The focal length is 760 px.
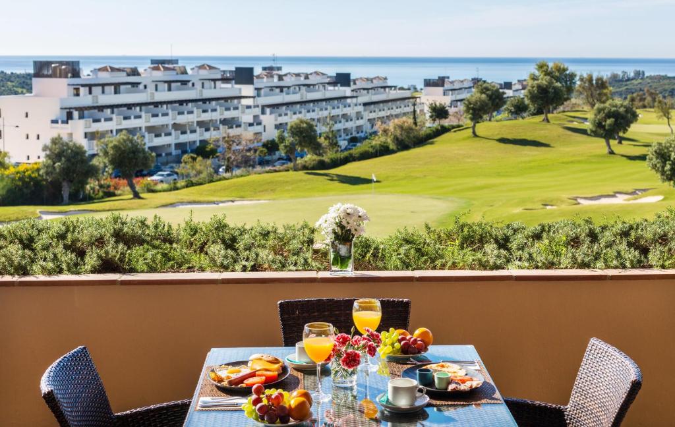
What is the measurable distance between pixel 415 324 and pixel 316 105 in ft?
218

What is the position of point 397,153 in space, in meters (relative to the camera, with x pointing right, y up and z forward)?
(3.42, 3.42, 43.38)

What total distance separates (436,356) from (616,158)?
36.6 metres

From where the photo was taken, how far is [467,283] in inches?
153

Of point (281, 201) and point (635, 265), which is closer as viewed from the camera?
point (635, 265)

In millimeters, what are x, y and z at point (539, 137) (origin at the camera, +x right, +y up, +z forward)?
(11868, 4472, 44906)

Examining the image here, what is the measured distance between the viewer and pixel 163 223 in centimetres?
492

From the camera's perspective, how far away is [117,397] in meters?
3.90

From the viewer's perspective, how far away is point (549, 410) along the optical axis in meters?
2.76

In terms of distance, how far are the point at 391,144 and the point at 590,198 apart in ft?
75.4

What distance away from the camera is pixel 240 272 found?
13.1ft

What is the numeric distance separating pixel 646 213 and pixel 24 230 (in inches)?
581

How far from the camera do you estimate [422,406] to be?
2.27m

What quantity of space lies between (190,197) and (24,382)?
897 inches

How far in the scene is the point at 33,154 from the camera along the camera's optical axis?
5103 centimetres

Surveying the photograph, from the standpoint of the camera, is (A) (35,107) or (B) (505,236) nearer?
(B) (505,236)

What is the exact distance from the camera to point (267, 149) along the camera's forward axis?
51438 mm

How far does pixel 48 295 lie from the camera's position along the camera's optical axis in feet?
12.6

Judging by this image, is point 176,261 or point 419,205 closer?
point 176,261

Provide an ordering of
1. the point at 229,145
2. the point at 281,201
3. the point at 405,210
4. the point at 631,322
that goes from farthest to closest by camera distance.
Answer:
1. the point at 229,145
2. the point at 281,201
3. the point at 405,210
4. the point at 631,322

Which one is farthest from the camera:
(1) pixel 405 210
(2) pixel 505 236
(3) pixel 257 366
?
(1) pixel 405 210

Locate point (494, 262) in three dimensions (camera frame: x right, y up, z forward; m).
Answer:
(0.85, -0.27, 4.14)

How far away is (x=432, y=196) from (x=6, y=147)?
126 feet
